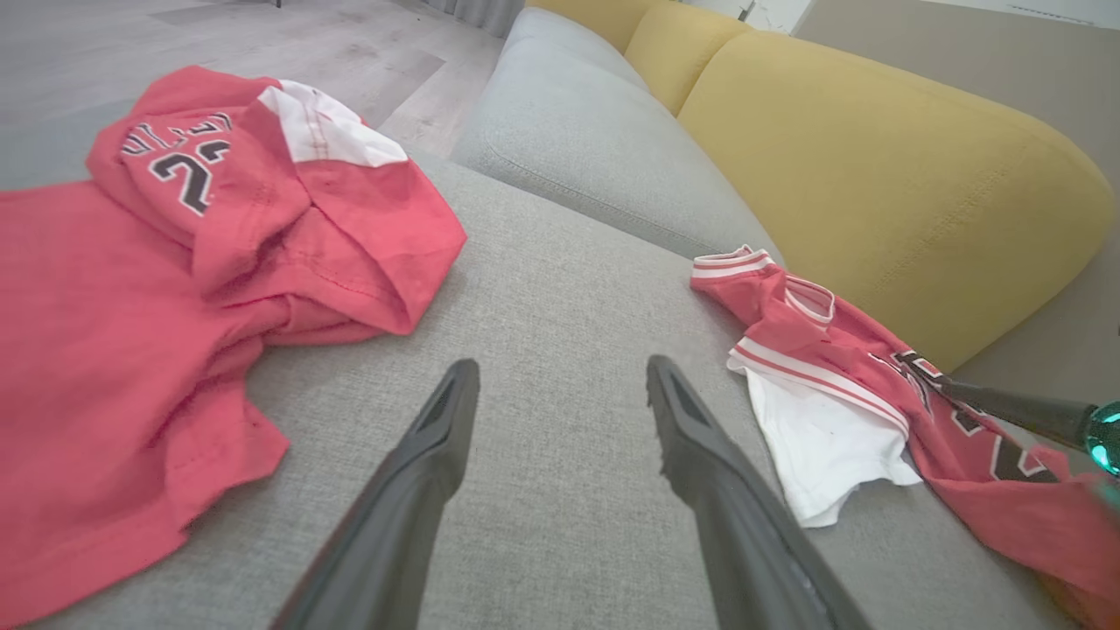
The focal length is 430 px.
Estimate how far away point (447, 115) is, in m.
1.498
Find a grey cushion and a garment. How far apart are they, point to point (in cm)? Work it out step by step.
Grey cushion: pixel (573, 136), depth ~ 61.7 cm
Garment: pixel (258, 230), depth ~ 14.6 cm
Offset in the image plane ~ 27.9 cm
Depth offset = 61.7 - 14.6 = 47.1 cm
Distance = sqrt(offset in the image plane**2 + depth offset**2) = sqrt(27.9**2 + 47.1**2) = 54.7 cm
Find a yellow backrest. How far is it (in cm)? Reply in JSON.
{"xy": [931, 204], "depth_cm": 56.6}
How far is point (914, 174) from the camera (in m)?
0.595
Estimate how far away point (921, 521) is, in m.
0.253
